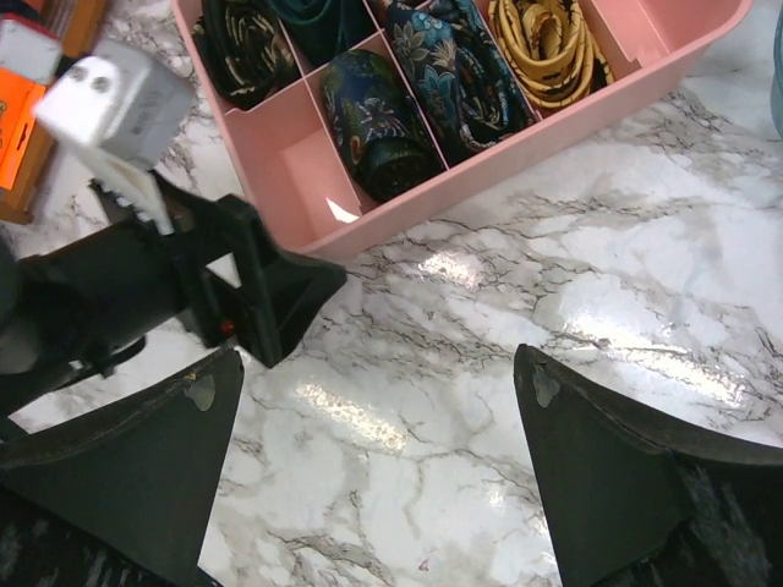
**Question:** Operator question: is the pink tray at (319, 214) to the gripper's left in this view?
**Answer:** yes

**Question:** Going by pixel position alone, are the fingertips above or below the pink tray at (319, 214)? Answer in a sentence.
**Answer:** The fingertips appear below the pink tray at (319, 214) in the picture.

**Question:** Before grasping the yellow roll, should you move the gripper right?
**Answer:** yes

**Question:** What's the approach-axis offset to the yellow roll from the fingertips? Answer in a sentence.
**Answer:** In the pointing direction, the distance still to close between the jaws and the yellow roll is 218 millimetres.

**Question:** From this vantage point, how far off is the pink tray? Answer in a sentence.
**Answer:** Measured from the camera, the pink tray is 384 millimetres away.

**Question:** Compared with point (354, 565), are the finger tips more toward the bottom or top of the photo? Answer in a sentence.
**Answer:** The finger tips are closer to the top edge than point (354, 565).

